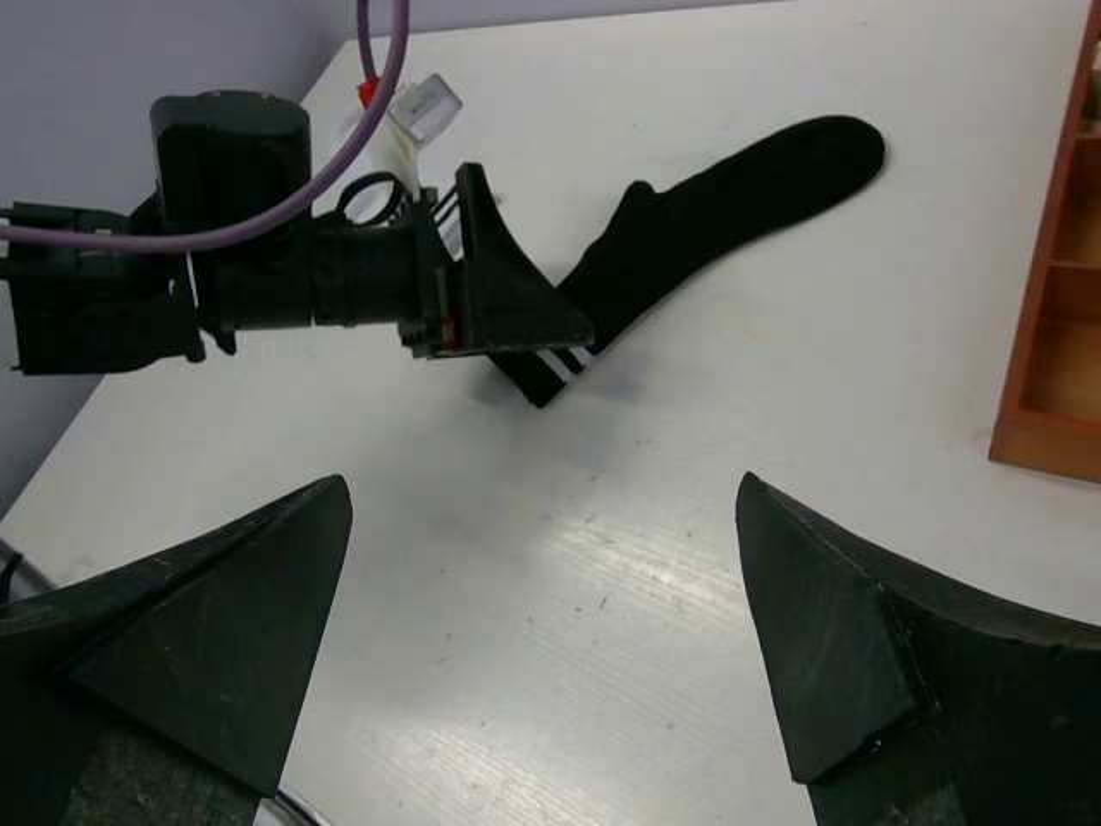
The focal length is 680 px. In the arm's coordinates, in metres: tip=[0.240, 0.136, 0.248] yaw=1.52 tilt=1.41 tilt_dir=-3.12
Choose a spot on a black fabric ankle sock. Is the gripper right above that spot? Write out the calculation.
Black fabric ankle sock: pixel (781, 181)
Where the gripper would land: (755, 662)
Offset right in the image ≈ 0.060 m
Offset up in the image ≈ 0.312 m
Image right, in the arm's axes = (cos(yaw), sin(yaw)) = (cos(1.52), sin(1.52)) = (0.051, 0.999)
Image up, in the arm's axes = (-sin(yaw), cos(yaw)) = (-0.999, 0.051)
Move = offset right * image right + offset up * image up = 0.060 * (0.051, 0.999) + 0.312 * (-0.999, 0.051) = (-0.309, 0.076) m
Goal = tip + move = (0.240, 0.136) + (-0.309, 0.076) = (-0.069, 0.212) m
Length of the move = sqrt((-0.309)^2 + 0.076^2) = 0.318 m
Lined up (within 0.02 m)? 0.318 >= 0.02, so no
